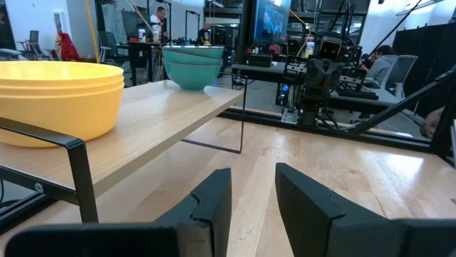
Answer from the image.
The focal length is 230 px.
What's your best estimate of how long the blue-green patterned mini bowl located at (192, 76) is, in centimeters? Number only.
9.5
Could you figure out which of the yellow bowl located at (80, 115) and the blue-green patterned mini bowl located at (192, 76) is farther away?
blue-green patterned mini bowl
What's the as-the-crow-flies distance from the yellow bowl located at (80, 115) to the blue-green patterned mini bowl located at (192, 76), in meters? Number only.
0.260
